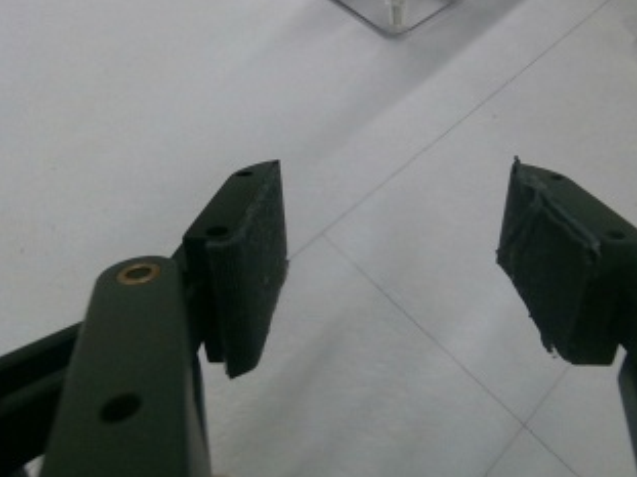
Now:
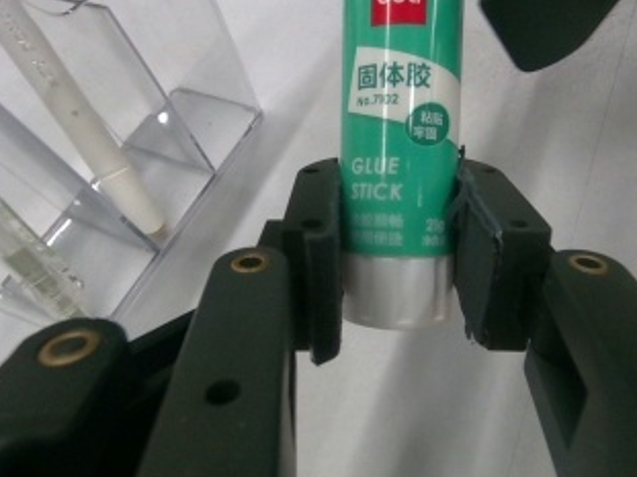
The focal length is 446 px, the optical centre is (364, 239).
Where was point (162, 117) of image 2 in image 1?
out of view
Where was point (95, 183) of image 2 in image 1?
out of view
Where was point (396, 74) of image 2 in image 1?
out of view
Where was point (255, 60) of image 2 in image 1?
out of view
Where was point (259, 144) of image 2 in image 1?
out of view
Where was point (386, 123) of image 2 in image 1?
out of view
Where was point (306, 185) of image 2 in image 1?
on the gripper
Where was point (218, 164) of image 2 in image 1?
out of view
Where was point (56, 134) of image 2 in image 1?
out of view
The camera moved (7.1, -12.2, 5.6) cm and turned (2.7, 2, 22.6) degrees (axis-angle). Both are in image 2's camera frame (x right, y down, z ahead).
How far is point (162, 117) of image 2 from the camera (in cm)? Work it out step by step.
In image 1: out of view, so can't triangulate
Estimated depth ~ 16.0 cm
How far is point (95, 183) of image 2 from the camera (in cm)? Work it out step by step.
In image 1: out of view, so can't triangulate
Estimated depth ~ 14.5 cm
